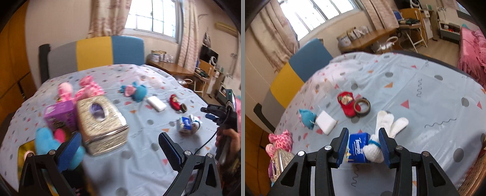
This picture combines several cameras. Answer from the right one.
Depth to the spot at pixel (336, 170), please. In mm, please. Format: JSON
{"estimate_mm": 197}

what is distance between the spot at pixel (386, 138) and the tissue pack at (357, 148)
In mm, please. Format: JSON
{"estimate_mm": 116}

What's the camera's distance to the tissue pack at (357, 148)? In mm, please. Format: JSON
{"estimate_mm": 186}

